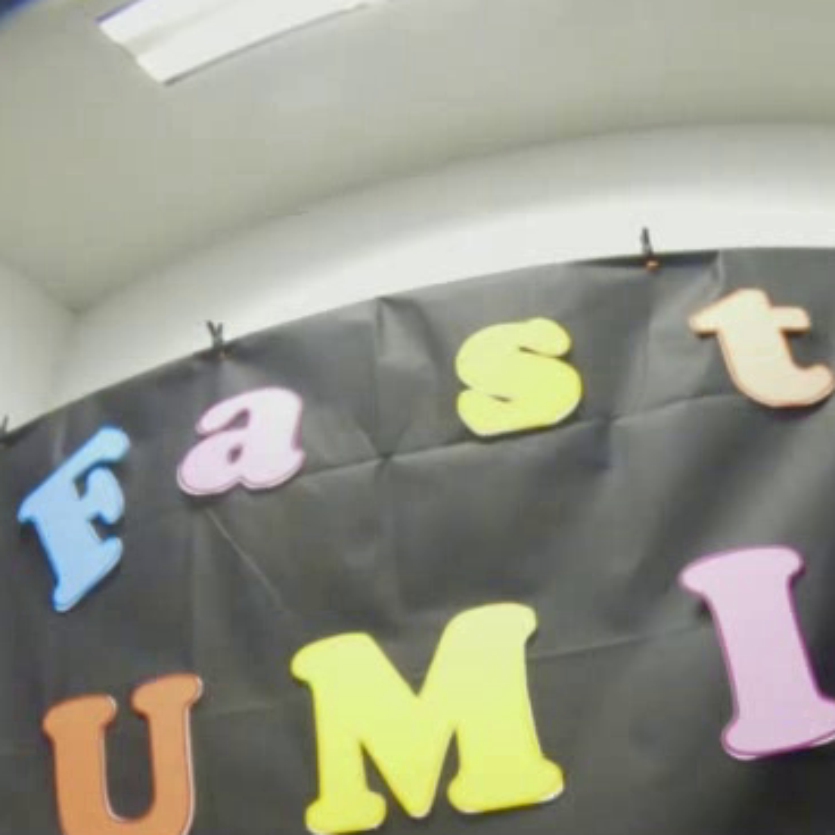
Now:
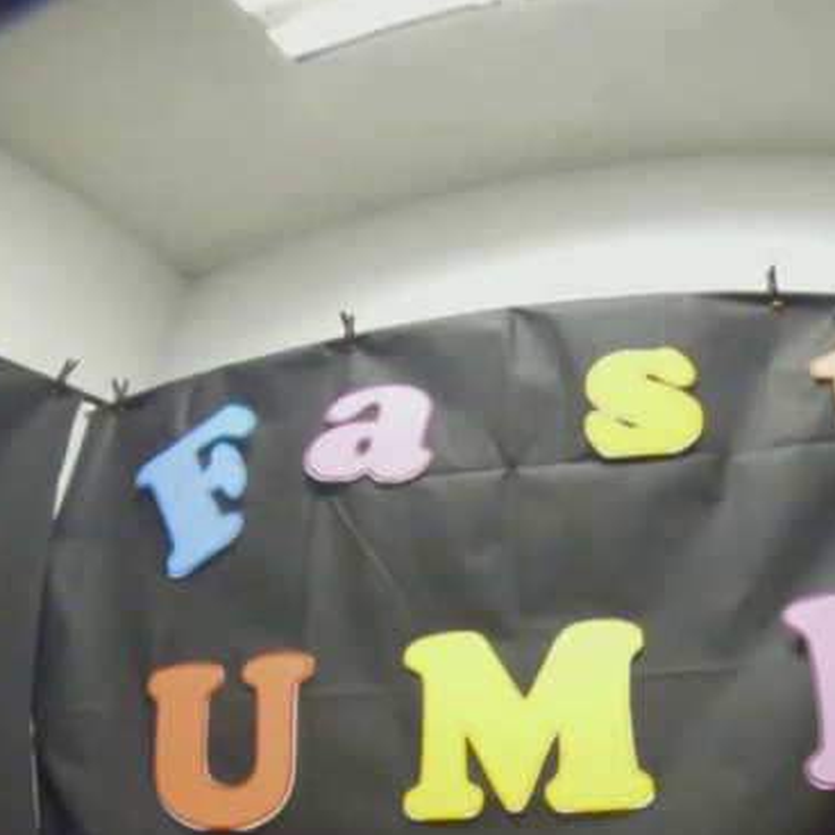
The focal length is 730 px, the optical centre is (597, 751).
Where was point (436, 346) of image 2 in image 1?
[304, 344]
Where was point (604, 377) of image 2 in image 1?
[475, 355]
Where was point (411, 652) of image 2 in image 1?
[299, 660]
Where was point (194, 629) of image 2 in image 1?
[84, 661]
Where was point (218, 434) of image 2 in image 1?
[94, 459]
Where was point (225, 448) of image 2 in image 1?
[101, 472]
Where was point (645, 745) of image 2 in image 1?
[548, 732]
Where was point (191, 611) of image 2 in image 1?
[80, 642]
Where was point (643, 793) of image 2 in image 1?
[551, 783]
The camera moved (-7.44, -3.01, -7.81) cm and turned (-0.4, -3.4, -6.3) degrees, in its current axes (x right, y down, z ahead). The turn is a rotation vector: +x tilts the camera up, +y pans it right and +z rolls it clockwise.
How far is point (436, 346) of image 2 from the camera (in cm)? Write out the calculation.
In image 1: (304, 344)
Lens distortion: too large to triangulate
Depth ≈ 119.7 cm
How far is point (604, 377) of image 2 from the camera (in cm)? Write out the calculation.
In image 1: (475, 355)
Lens distortion: too large to triangulate
Depth ≈ 116.8 cm
